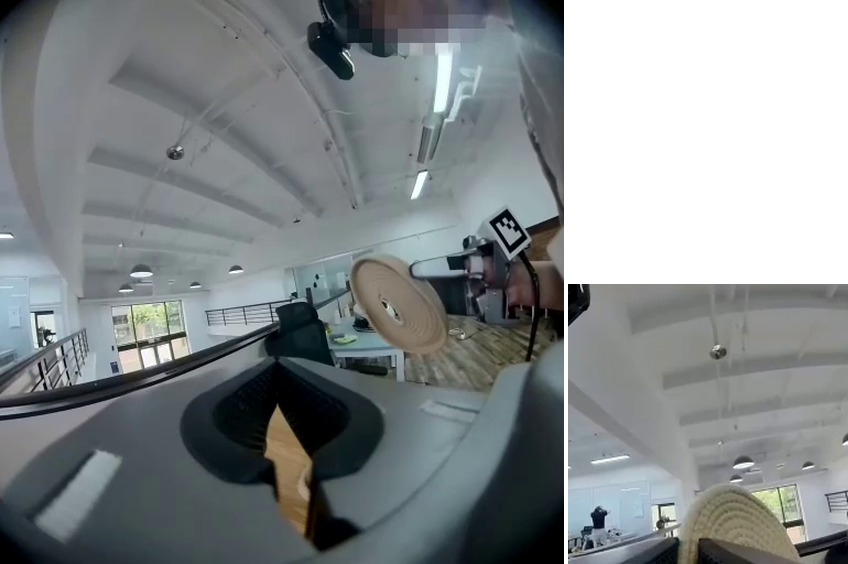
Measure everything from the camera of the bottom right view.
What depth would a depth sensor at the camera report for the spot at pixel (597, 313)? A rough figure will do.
1.6 m
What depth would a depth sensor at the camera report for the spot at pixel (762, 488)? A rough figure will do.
6.5 m
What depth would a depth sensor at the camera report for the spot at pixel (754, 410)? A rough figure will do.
5.0 m
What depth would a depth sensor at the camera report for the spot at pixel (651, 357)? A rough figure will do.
3.1 m
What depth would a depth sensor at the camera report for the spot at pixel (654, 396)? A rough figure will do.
3.3 m
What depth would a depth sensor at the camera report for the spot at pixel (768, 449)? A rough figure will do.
6.7 m
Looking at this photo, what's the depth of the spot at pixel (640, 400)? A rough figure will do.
2.5 m
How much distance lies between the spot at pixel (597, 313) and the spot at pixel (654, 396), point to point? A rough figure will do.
1.8 m
